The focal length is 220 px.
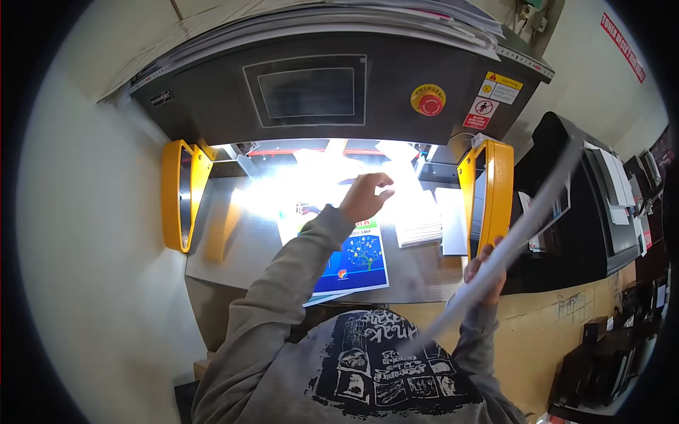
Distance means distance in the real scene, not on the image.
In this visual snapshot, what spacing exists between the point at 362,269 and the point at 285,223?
0.742 ft

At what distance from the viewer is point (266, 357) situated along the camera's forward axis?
0.21 meters

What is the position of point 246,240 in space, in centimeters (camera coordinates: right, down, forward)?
(-32.5, 8.7, 63.1)

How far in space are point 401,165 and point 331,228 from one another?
0.34m

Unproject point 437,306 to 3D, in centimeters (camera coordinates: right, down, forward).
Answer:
(64.1, 68.3, 138.0)

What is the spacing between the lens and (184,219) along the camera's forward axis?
56.8 centimetres

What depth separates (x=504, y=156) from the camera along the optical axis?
0.35 m

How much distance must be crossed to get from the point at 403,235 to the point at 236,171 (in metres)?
0.52

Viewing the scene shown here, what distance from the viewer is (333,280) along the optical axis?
487mm

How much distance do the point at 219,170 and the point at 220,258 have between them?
27.9cm

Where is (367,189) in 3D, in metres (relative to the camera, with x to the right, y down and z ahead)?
(0.034, -0.043, 0.398)

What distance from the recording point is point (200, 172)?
49.1 cm

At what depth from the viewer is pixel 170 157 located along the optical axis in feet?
1.26

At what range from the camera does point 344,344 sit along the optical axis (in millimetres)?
276

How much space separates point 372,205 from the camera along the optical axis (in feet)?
1.29

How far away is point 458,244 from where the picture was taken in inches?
19.90

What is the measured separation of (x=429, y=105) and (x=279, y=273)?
0.36 metres

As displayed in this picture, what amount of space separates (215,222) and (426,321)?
4.242ft
